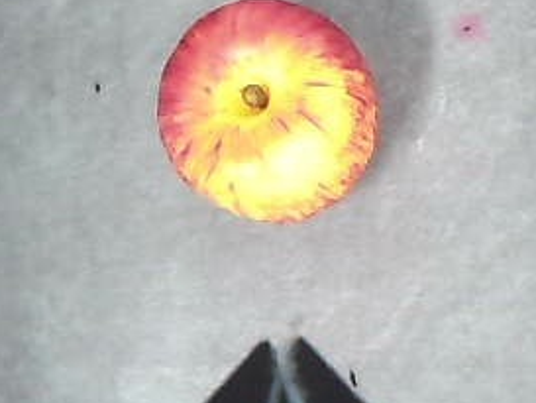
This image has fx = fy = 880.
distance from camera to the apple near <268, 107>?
28.0 centimeters

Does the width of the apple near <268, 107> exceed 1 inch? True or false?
True

